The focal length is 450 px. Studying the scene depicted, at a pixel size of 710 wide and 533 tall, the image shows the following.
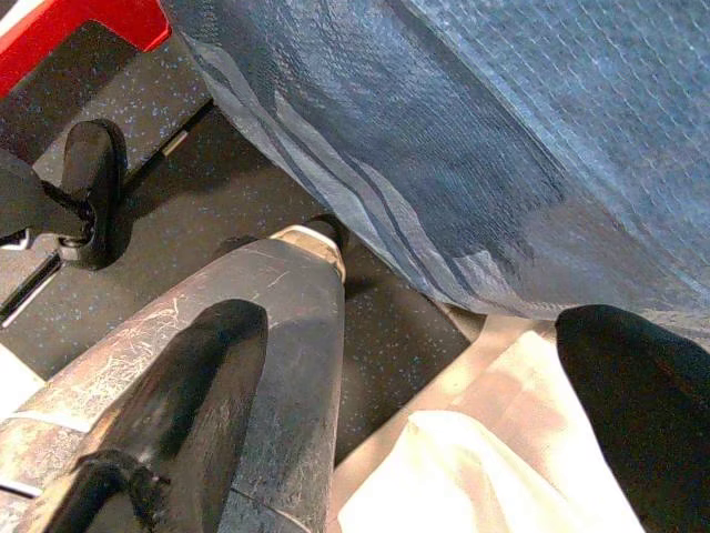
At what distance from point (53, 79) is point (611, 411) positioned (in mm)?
697

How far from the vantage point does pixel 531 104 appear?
108 millimetres

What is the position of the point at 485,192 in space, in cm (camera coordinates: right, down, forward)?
(4.5, -2.4, 15.6)

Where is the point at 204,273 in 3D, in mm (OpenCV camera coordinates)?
(-55, 4, 163)

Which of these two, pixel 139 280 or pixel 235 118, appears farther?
pixel 139 280

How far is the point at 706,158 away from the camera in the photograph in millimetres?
94

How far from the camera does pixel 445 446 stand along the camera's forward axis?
10.90 inches

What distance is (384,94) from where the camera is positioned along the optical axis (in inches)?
5.98

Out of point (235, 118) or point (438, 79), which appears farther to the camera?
point (235, 118)

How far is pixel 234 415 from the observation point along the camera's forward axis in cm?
7.9

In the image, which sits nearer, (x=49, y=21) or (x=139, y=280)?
(x=49, y=21)

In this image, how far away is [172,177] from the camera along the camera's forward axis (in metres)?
0.60

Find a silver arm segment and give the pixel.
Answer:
(276, 333)

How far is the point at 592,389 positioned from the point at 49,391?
0.392 feet

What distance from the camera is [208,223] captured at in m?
0.61

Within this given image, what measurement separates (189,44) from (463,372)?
0.52 metres

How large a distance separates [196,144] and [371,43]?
0.51 meters

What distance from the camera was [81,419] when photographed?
9.1cm
